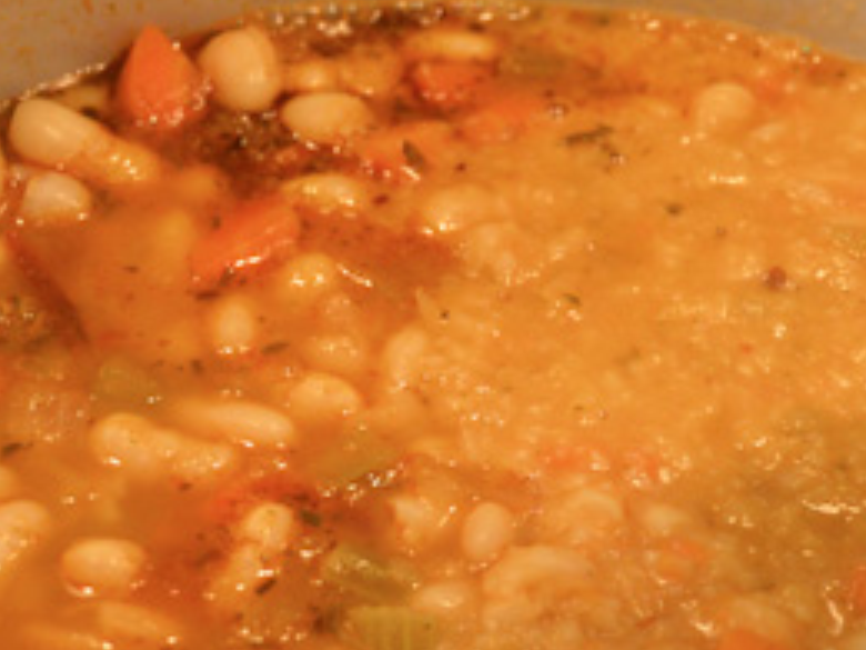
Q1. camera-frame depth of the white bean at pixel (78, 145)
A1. 532 millimeters

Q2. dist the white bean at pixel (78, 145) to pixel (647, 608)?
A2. 130 millimeters

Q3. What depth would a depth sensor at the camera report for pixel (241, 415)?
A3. 485 millimeters

